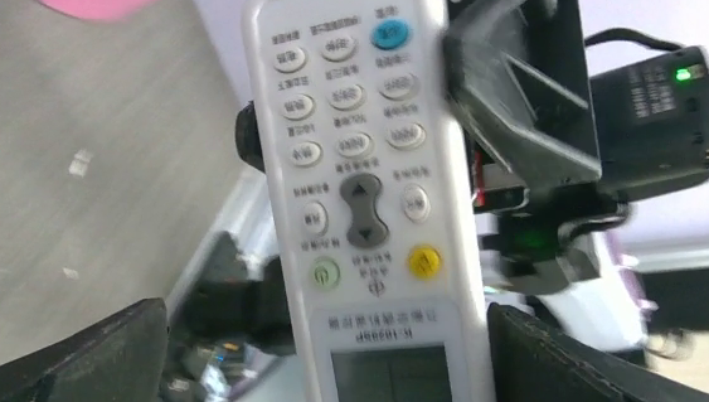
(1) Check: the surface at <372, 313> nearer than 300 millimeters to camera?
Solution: Yes.
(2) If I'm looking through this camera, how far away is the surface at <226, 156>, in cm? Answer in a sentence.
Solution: The surface at <226, 156> sits 65.3 centimeters from the camera.
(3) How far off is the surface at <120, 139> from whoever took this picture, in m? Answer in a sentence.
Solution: The distance between the lens and the surface at <120, 139> is 0.478 meters.
